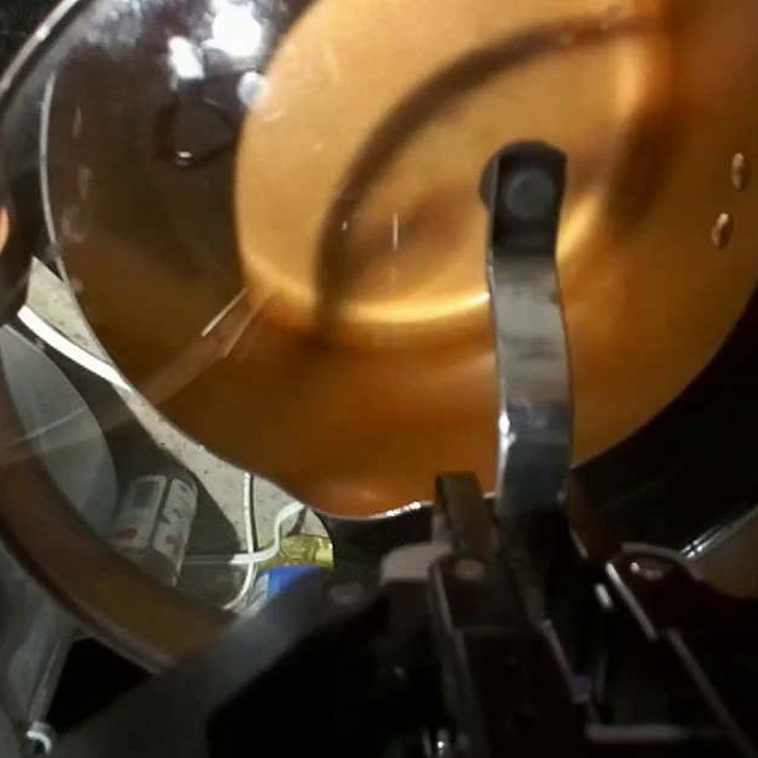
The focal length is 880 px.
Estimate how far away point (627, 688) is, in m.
0.12
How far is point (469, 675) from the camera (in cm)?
9.6
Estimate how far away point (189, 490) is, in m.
0.56
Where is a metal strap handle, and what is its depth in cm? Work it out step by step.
Location: (531, 360)
Opposite edges: (494, 332), (564, 330)
Apparent size = sqrt((564 - 494)**2 + (332 - 330)**2) = 70 px
True size ~ 1.2 cm
Depth = focal length * true size / apparent size = 880 * 1.2 / 70 = 15.1 cm
